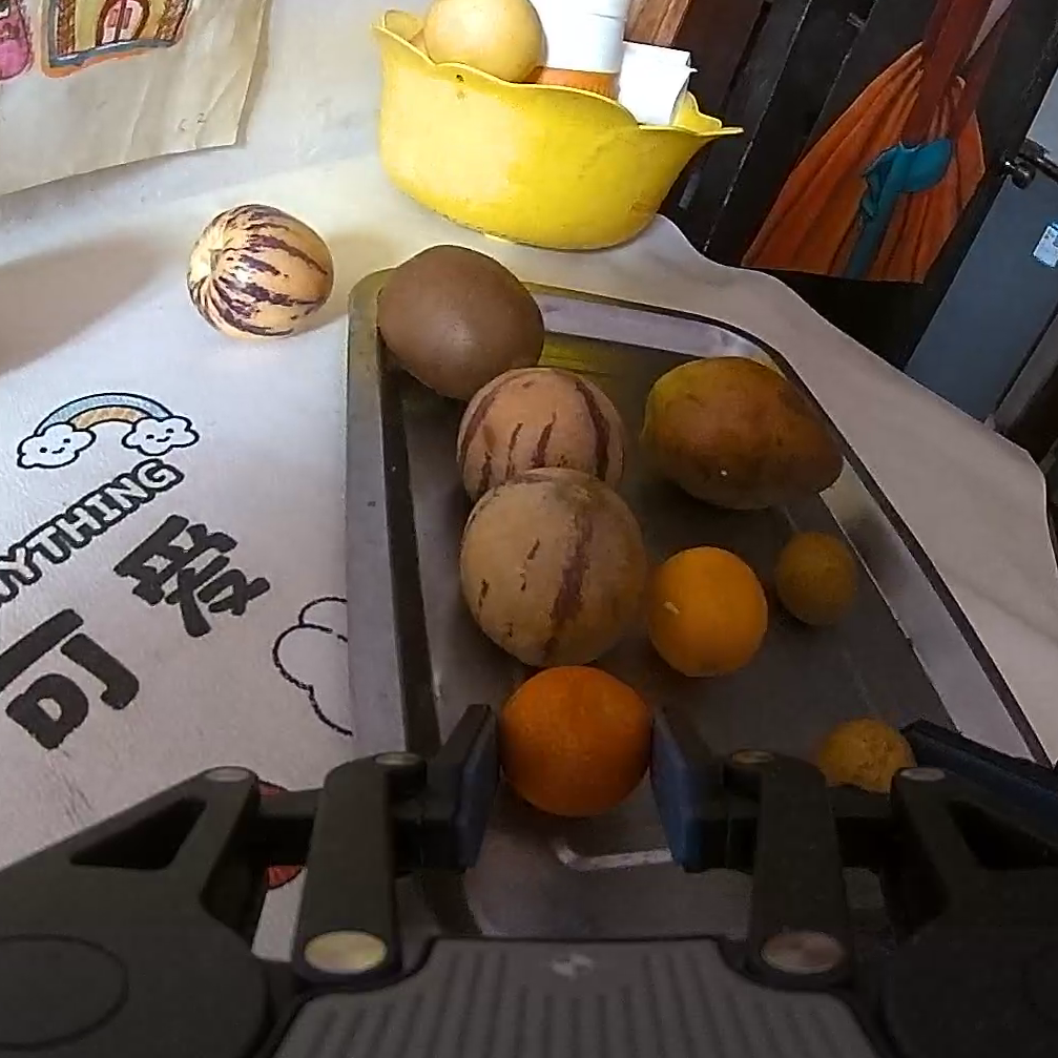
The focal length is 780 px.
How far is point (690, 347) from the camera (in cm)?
36.6
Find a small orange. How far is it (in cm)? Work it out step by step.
Location: (575, 730)
Edges: (575, 666), (575, 816)
Size in the image = 816 − 666 = 150 px
Real size ≈ 2.8 cm
Depth = focal length × real size / size in the image = 780 × 2.8 / 150 = 14.6 cm
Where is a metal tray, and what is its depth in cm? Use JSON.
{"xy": [901, 660], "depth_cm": 24.4}
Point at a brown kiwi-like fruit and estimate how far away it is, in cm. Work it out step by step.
Location: (458, 318)
Edges: (392, 352), (522, 284)
Size in the image = √((522 − 392)² + (352 − 284)²) = 147 px
Real size ≈ 5.1 cm
Depth = focal length × real size / size in the image = 780 × 5.1 / 147 = 27.1 cm
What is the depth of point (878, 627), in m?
0.253
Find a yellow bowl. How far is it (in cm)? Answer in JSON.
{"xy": [552, 166], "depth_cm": 34.9}
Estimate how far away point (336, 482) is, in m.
0.224
